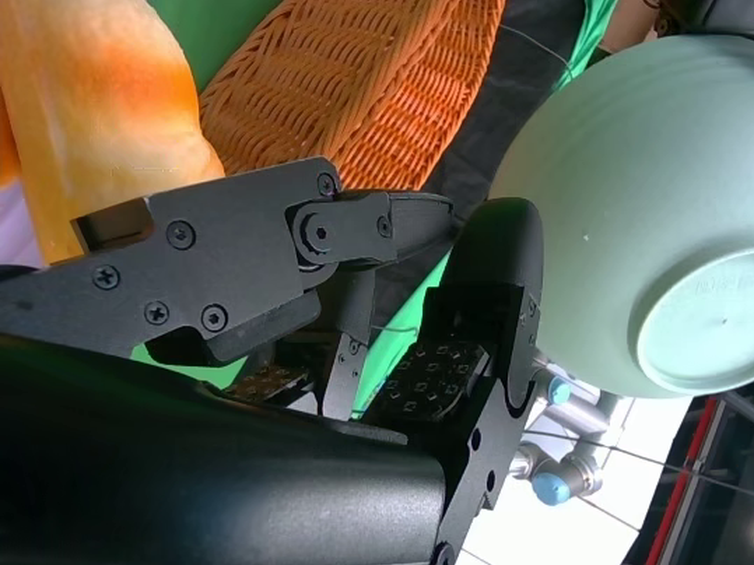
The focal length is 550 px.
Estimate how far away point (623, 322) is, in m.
0.25
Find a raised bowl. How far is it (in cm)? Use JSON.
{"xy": [686, 223], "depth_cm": 22.0}
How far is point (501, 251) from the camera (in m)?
0.16
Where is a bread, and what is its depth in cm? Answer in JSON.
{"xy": [98, 111], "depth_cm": 12.1}
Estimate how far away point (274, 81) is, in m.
0.27
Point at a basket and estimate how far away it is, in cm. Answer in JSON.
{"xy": [351, 81], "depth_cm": 25.7}
